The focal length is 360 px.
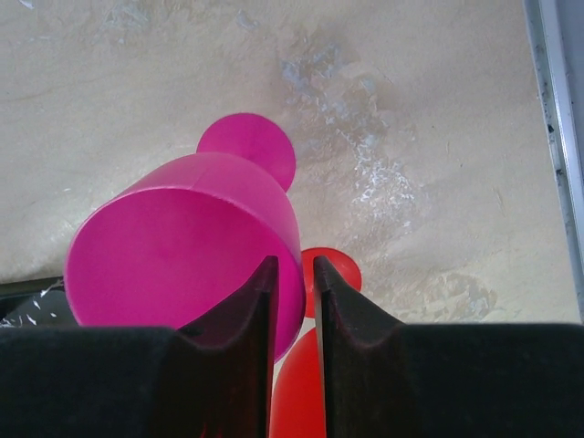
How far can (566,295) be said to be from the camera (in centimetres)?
33.2

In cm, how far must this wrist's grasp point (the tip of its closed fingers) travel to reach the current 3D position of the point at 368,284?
18.6

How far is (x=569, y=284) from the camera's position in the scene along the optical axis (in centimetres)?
32.6

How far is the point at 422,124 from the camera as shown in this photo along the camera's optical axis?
10.32 inches

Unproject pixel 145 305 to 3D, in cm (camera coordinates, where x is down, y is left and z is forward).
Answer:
(3.3, 6.2, 14.6)

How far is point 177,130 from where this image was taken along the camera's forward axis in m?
0.260

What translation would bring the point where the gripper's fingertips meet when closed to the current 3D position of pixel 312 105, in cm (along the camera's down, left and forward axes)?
(-10.0, -1.1, 10.5)

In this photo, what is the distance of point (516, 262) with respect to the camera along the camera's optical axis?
315 mm

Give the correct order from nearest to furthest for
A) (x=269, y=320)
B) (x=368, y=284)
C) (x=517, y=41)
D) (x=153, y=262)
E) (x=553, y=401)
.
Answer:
(x=553, y=401)
(x=269, y=320)
(x=153, y=262)
(x=517, y=41)
(x=368, y=284)

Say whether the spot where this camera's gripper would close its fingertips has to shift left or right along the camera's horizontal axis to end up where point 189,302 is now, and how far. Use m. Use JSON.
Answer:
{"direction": "left", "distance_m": 0.047}

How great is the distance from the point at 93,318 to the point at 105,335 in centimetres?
11.4

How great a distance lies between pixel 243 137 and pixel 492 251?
0.758 feet

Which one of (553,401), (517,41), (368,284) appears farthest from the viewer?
(368,284)

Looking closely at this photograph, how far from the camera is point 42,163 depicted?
10.58 inches

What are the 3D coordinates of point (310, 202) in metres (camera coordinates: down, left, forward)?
(-0.017, -0.010, 0.286)

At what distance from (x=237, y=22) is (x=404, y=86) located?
0.121 m

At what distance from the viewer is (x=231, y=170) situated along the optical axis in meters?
0.139

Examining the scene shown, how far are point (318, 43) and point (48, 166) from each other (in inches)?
8.65

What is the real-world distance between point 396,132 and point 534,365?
251 millimetres

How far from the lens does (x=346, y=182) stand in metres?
0.280

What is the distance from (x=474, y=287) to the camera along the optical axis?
0.325 m

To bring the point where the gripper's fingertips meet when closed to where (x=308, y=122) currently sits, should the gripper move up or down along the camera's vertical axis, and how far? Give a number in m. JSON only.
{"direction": "up", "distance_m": 0.089}

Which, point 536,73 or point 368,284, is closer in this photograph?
point 536,73

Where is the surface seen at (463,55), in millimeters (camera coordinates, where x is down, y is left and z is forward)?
(-116, -113, 243)

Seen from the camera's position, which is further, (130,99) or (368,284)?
(368,284)

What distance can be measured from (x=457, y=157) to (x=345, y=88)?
102 mm

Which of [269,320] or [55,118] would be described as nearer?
[269,320]
